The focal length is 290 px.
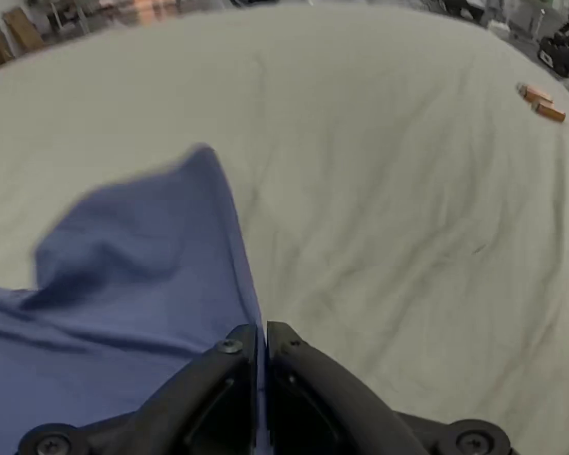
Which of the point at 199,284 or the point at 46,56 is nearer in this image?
the point at 199,284

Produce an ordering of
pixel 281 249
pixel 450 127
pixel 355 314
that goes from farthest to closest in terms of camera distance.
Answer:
pixel 450 127, pixel 281 249, pixel 355 314

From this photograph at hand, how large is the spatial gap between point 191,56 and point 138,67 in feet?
0.313

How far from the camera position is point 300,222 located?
217mm

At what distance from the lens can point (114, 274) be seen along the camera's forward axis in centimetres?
20.8

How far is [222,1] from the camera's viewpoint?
4.825 ft

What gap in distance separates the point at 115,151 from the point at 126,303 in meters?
0.169

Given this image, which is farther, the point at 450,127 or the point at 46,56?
the point at 46,56

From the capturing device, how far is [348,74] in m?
0.358

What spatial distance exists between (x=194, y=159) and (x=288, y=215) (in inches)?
4.01

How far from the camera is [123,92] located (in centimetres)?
35.1

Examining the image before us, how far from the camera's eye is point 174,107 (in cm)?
31.7

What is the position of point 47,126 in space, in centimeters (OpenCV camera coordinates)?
(-34.5, -14.0, 31.5)

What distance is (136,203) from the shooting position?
23.5 cm

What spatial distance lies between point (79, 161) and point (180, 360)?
240 mm

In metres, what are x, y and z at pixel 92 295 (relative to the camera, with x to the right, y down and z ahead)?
(-0.153, 0.058, 0.199)

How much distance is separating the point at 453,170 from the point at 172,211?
261mm

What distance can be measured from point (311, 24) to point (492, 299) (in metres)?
0.578

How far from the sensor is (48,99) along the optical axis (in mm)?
373

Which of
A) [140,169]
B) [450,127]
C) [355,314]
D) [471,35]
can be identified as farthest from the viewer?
[471,35]

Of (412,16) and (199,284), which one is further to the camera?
(412,16)

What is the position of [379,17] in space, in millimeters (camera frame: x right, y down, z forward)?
(243, -509, 572)

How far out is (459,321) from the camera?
0.548 ft
